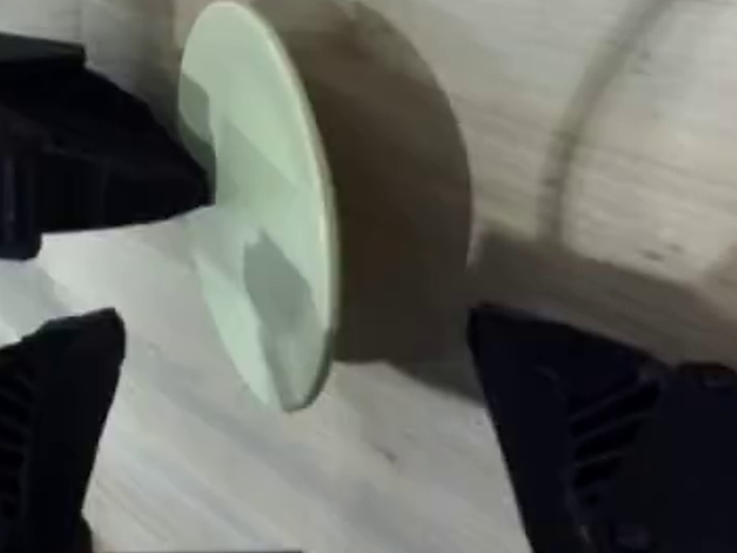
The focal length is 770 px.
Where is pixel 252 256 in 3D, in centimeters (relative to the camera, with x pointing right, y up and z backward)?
(-3.5, 0.6, -22.5)

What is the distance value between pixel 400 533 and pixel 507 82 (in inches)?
6.04

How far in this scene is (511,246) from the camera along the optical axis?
0.647 feet

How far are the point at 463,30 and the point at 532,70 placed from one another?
0.78 inches

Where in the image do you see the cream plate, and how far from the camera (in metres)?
[264, 200], 0.208 metres

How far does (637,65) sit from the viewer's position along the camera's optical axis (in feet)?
0.542

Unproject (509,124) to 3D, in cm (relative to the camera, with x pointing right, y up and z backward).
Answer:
(3.3, 3.6, -18.6)

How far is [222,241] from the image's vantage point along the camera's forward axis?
0.244 metres

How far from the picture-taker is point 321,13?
207mm

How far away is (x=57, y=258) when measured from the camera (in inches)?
13.34

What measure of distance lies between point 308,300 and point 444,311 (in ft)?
0.152

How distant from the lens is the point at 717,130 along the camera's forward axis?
0.527 ft

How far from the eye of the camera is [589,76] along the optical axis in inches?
6.76

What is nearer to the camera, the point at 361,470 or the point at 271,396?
the point at 271,396

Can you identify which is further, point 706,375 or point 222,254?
point 222,254

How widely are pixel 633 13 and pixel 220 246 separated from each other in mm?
139

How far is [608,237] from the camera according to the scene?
18.1 cm

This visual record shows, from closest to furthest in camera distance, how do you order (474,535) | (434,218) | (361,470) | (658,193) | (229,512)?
(658,193)
(434,218)
(474,535)
(361,470)
(229,512)
